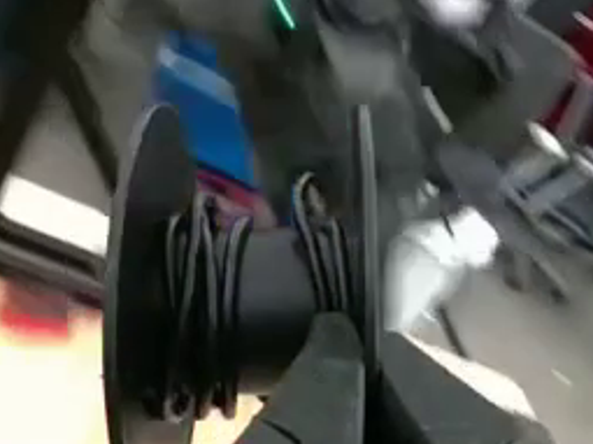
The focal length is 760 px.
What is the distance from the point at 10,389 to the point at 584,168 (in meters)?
3.536

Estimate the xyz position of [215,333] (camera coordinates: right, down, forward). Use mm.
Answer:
(-13, 18, 125)

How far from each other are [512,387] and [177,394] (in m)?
1.033

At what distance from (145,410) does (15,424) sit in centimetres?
52.6

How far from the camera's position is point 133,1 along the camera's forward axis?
122.44 inches

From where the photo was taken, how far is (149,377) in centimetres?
12.2

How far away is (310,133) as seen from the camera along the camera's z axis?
365 mm

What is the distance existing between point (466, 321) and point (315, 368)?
316.0cm

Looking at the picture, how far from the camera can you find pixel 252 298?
0.415ft

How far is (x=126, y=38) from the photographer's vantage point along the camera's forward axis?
8.923 ft

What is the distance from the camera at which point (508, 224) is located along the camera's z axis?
13.049 feet

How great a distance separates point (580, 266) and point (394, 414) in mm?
4595

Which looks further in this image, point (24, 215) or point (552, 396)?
point (552, 396)

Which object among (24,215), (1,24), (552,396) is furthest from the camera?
(552,396)

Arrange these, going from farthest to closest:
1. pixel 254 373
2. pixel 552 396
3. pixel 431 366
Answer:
pixel 552 396
pixel 254 373
pixel 431 366

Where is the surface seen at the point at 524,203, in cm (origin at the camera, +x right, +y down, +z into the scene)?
(112.7, -9.2, 372.8)

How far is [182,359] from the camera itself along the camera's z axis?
0.125m

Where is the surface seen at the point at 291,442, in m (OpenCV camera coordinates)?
(0.000, 0.020, 0.069)

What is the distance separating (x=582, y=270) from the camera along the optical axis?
170.72 inches

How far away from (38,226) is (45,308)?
0.147m

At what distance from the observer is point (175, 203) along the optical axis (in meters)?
0.136

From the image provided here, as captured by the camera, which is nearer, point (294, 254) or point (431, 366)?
point (431, 366)

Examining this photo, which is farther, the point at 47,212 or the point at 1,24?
the point at 1,24
